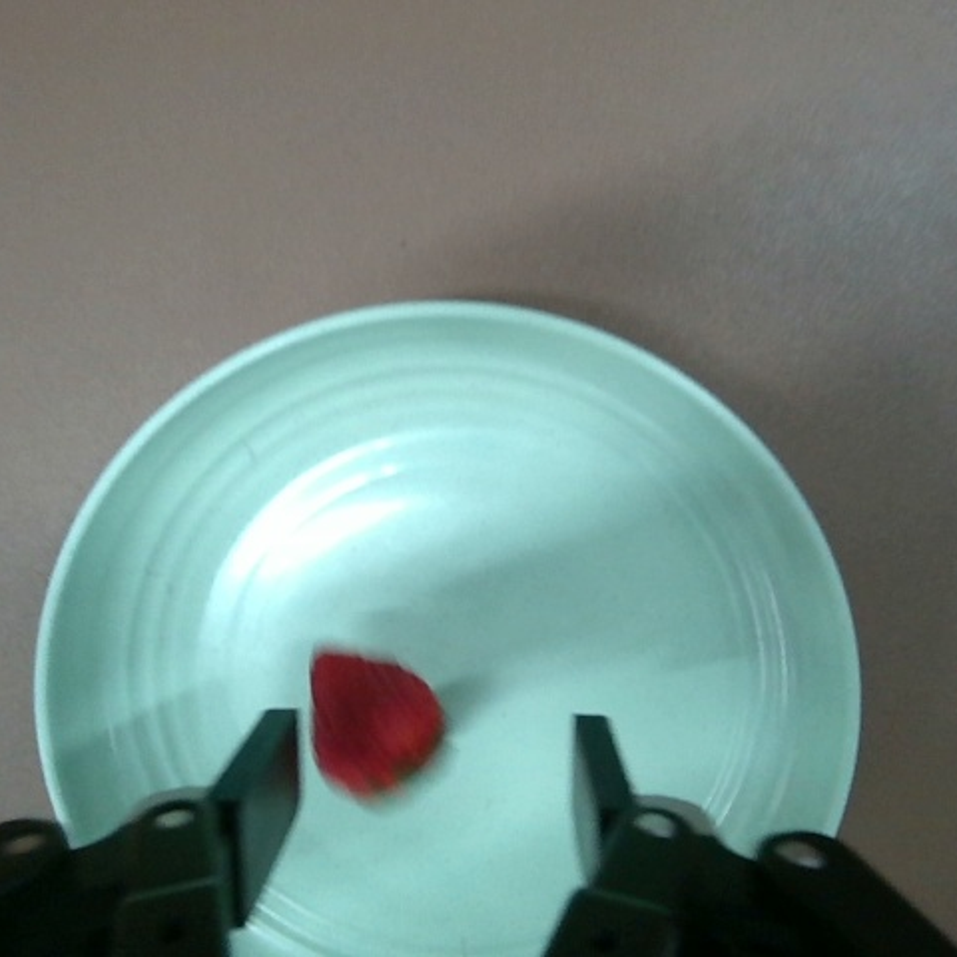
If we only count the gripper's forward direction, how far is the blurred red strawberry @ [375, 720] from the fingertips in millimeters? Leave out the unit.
10

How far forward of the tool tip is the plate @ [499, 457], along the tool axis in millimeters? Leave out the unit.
39

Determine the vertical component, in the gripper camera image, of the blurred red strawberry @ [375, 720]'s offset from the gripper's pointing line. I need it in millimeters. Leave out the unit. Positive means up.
9

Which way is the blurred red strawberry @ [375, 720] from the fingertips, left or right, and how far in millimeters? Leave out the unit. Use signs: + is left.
14

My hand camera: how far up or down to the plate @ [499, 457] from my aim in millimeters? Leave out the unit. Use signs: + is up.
67

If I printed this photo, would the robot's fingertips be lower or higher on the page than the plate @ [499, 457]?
lower

